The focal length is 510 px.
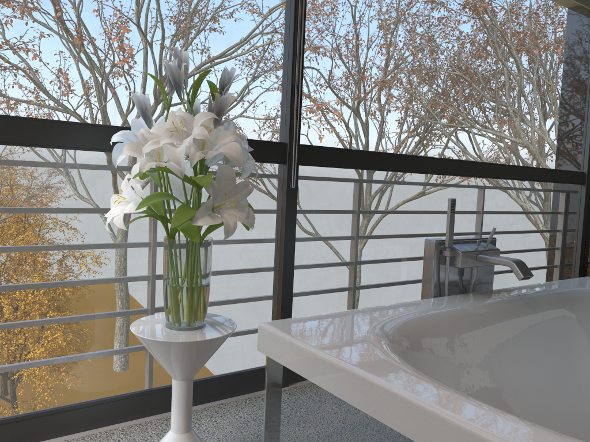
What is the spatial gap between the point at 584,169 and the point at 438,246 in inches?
91.6

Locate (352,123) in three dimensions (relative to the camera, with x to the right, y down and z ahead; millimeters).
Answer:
(432, -691, 3812)

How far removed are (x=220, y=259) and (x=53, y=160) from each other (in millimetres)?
1261

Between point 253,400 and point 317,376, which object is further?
point 253,400

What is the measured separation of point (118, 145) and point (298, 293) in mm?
3536

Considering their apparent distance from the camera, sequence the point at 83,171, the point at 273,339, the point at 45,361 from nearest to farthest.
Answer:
the point at 273,339
the point at 83,171
the point at 45,361

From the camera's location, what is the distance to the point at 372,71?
12.9ft

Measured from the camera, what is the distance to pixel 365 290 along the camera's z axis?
365cm

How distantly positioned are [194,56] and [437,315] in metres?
2.58

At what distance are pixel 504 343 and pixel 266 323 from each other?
0.92m

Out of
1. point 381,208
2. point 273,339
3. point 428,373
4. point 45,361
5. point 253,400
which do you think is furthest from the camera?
point 45,361

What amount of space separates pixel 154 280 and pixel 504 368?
374 cm

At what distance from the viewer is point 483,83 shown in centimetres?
1465

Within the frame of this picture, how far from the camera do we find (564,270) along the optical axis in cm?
677

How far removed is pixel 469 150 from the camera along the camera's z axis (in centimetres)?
428

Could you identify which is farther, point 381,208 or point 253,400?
point 381,208

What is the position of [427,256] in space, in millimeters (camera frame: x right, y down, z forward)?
(524, 160, 2015)

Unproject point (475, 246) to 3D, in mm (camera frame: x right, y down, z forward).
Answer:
(736, 123, 2081)

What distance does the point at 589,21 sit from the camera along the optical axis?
289 inches

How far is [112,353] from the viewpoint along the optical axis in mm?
4911

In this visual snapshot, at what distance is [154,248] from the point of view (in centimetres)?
505

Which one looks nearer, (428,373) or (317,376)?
(317,376)

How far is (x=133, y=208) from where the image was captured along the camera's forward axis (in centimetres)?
139
